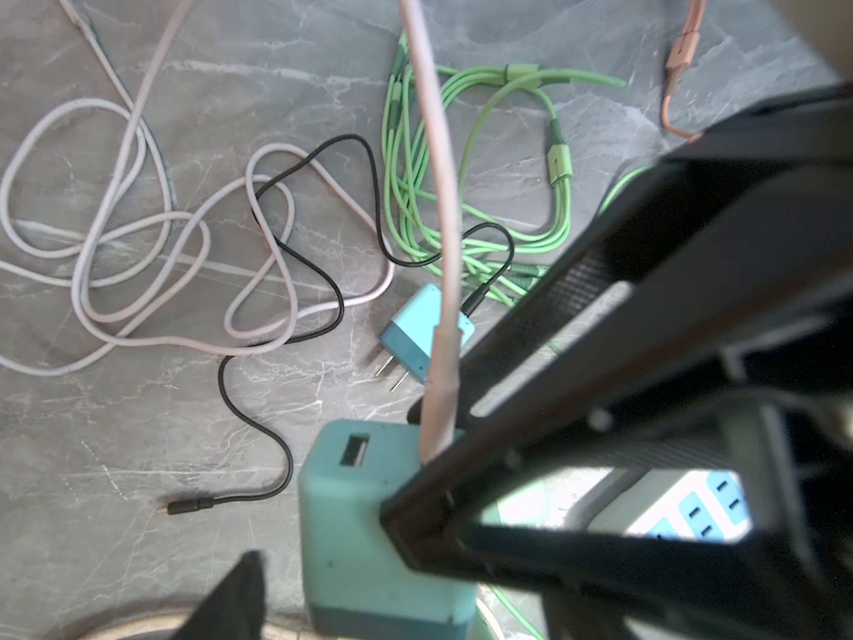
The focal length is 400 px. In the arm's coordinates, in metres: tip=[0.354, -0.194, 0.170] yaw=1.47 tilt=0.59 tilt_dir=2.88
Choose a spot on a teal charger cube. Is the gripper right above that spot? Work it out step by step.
Teal charger cube: at (372, 601)
Where the gripper would land: (400, 576)
Error right in the image ≈ -0.007 m
Error up in the image ≈ -0.002 m
Image right, in the arm's axes = (cos(yaw), sin(yaw)) = (cos(1.47), sin(1.47)) = (0.101, 0.995)
Image up, in the arm's axes = (-sin(yaw), cos(yaw)) = (-0.995, 0.101)
Move = error right · image right + error up · image up = -0.007 · (0.101, 0.995) + (-0.002) · (-0.995, 0.101) = (0.001, -0.007) m
Goal = tip + move = (0.354, -0.194) + (0.001, -0.007) = (0.355, -0.201) m
Distance to move = √(0.001² + (-0.007)²) = 0.007 m
Lined up (within 0.02 m)? 0.007 < 0.02, so yes
